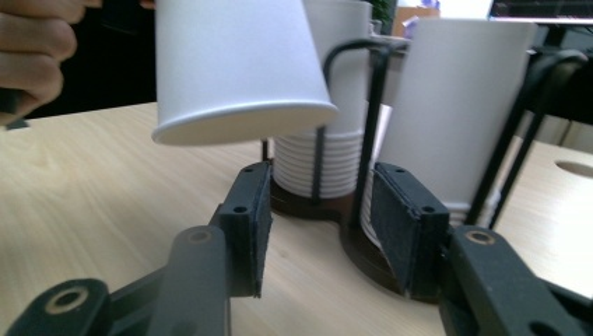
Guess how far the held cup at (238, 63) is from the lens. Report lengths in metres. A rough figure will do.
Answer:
0.10 m.
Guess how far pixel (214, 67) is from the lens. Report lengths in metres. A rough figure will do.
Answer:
0.10 m.
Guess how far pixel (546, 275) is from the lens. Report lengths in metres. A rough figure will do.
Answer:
0.20 m.
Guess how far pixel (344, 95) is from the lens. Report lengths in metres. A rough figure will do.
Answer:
0.21 m.
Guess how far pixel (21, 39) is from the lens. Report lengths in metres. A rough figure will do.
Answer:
0.13 m.
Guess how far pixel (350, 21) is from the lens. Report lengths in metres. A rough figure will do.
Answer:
0.20 m.
